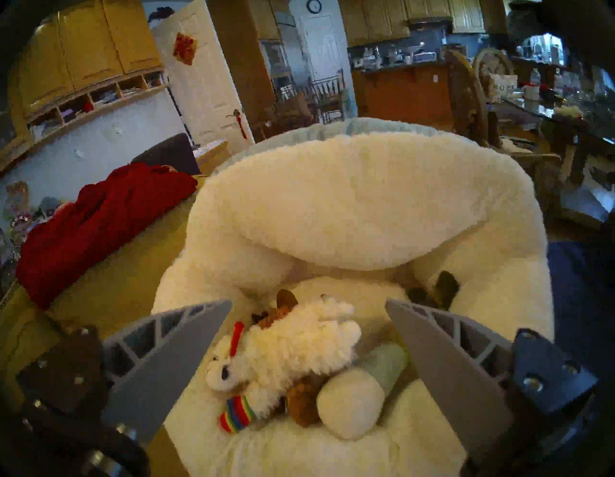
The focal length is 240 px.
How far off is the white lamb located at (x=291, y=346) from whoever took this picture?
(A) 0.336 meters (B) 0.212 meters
(B)

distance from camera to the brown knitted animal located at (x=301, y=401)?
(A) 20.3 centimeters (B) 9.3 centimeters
(A)

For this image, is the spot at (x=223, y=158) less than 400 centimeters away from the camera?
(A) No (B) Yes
(B)

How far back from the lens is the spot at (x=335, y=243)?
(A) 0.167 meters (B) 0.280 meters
(B)

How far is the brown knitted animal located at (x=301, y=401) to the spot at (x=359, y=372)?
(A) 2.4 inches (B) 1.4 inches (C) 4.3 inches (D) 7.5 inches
(A)

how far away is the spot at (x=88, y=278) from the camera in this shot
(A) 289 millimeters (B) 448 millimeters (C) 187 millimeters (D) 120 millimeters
(B)

